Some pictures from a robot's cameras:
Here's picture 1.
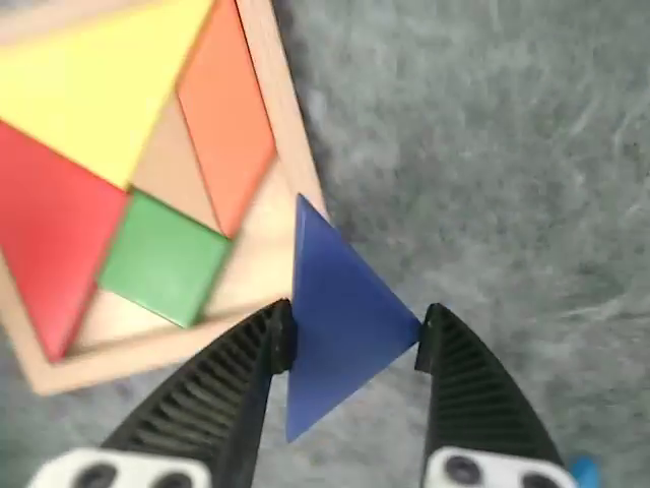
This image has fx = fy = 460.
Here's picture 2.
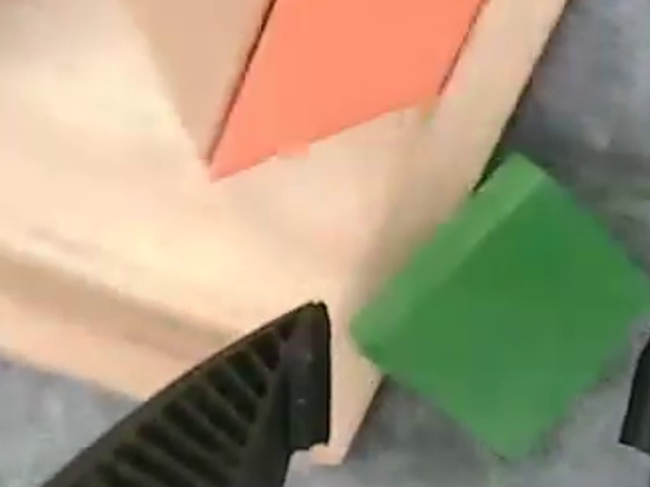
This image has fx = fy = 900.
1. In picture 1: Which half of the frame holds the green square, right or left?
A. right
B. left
B.
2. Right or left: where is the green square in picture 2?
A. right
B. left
A.
